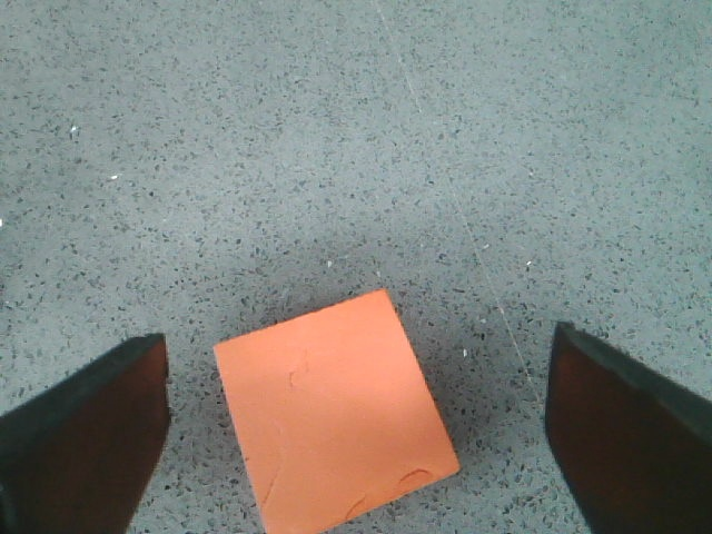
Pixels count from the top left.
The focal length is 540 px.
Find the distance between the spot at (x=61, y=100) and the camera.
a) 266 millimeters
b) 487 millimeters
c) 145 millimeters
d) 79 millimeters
a) 266 millimeters

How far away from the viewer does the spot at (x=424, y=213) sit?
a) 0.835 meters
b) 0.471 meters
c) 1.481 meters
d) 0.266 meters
d) 0.266 meters

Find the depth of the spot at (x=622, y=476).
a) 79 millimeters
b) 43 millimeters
a) 79 millimeters

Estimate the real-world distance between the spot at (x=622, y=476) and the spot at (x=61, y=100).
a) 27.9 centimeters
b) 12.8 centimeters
a) 27.9 centimeters

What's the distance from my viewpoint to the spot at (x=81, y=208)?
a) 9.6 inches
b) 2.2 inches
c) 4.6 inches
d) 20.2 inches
a) 9.6 inches

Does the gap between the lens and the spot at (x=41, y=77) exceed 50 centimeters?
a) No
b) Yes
a) No

